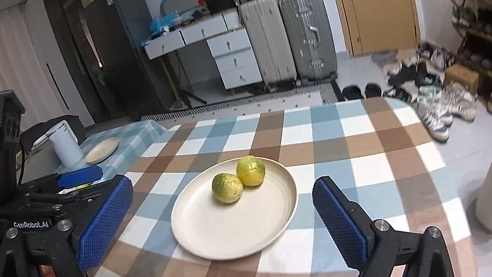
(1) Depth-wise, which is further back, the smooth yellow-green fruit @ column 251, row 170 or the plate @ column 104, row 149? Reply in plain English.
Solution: That would be the plate.
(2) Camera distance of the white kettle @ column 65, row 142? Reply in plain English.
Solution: The camera is 94 centimetres from the white kettle @ column 65, row 142.
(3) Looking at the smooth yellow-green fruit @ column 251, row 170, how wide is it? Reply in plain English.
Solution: Best guess: 5 centimetres.
